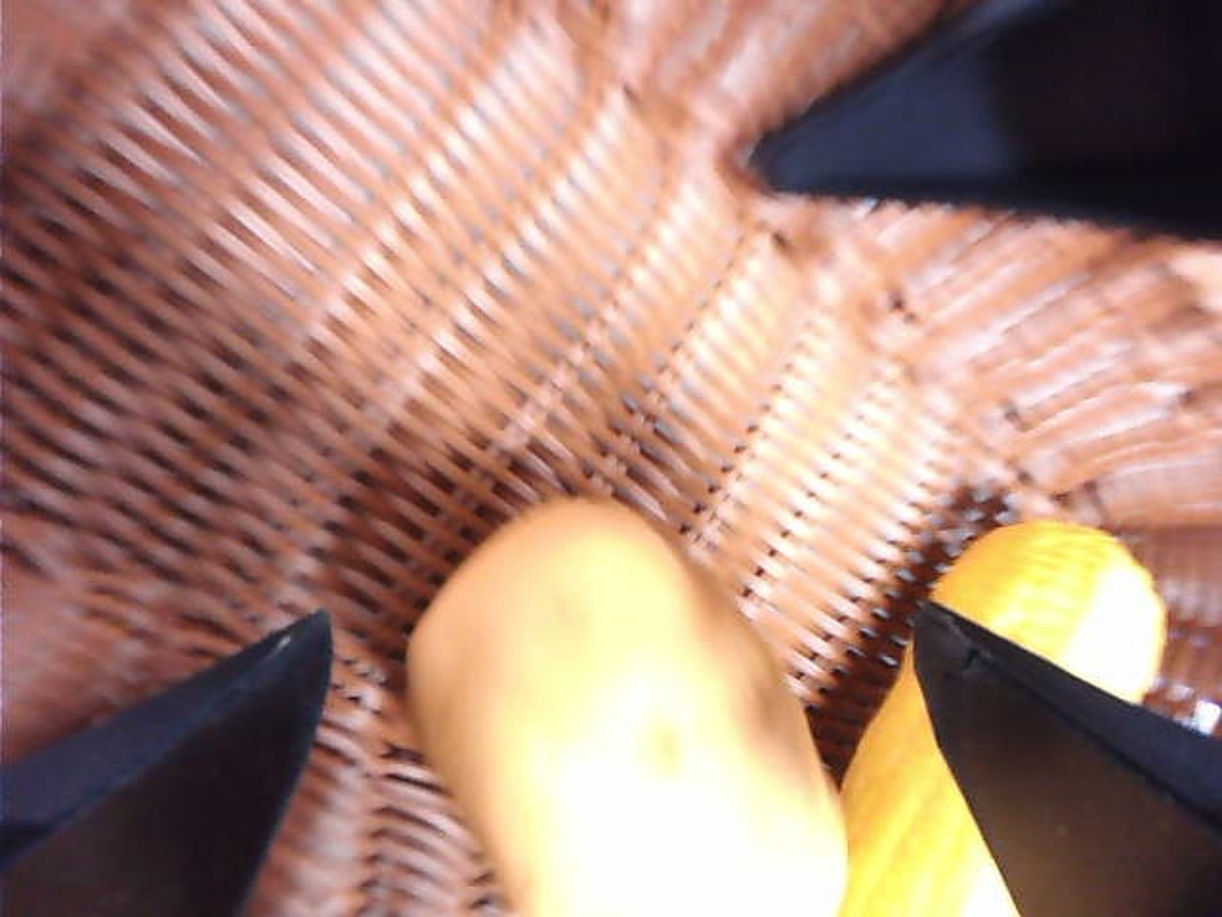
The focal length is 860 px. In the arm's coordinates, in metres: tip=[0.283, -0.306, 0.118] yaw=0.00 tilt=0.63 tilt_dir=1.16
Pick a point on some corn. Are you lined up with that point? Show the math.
Corn: at (1032, 612)
Going straight down, the gripper lands at: (611, 636)
Gap right in the picture ≈ 0.097 m
Gap up in the picture ≈ 0.005 m
Picture right, in the arm's axes = (cos(yaw), sin(yaw)) = (cos(0.00), sin(0.00)) = (1.000, 0.000)
Picture up, in the arm's axes = (-sin(yaw), cos(yaw)) = (0.000, 1.000)
Move = gap right × picture right + gap up × picture up = 0.097 × (1.000, 0.000) + 0.005 × (0.000, 1.000) = (0.097, 0.005) m
Goal = tip + move = (0.283, -0.306) + (0.097, 0.005) = (0.380, -0.301) m
Distance to move = √(0.097² + 0.005²) = 0.097 m
Lined up (within 0.02 m)? 0.097 ≥ 0.02, so no
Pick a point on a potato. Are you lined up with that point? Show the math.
Potato: at (611, 726)
Going straight down, the gripper lands at: (611, 636)
Gap right in the picture ≈ 0.000 m
Gap up in the picture ≈ -0.014 m
Picture right, in the arm's axes = (cos(yaw), sin(yaw)) = (cos(0.00), sin(0.00)) = (1.000, 0.000)
Picture up, in the arm's axes = (-sin(yaw), cos(yaw)) = (0.000, 1.000)
Move = gap right × picture right + gap up × picture up = 0.000 × (1.000, 0.000) + (-0.014) × (0.000, 1.000) = (0.000, -0.014) m
Goal = tip + move = (0.283, -0.306) + (0.000, -0.014) = (0.283, -0.320) m
Distance to move = √(0.000² + (-0.014)²) = 0.014 m
Lined up (within 0.02 m)? 0.014 < 0.02, so yes
